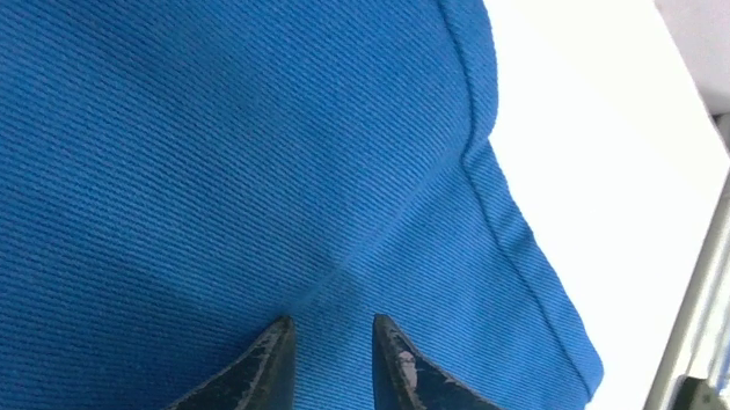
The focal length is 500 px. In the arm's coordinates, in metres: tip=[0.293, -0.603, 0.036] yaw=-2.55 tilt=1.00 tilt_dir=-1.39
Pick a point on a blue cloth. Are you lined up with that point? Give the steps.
Blue cloth: at (158, 161)
Where the gripper would land if lowered vertically: (330, 323)
Gap right in the image: about -0.051 m
Gap up in the image: about 0.042 m
Image right, in the arm's axes = (cos(yaw), sin(yaw)) = (cos(-2.55), sin(-2.55)) = (-0.830, -0.558)
Image up, in the arm's axes = (-sin(yaw), cos(yaw)) = (0.558, -0.830)
Move = gap right * image right + gap up * image up = -0.051 * (-0.830, -0.558) + 0.042 * (0.558, -0.830) = (0.066, -0.006) m
New position = tip + move = (0.293, -0.603) + (0.066, -0.006) = (0.359, -0.609) m
Length of the move = sqrt(0.066^2 + (-0.006)^2) = 0.066 m
Lined up (within 0.02 m)? 0.066 >= 0.02, so no
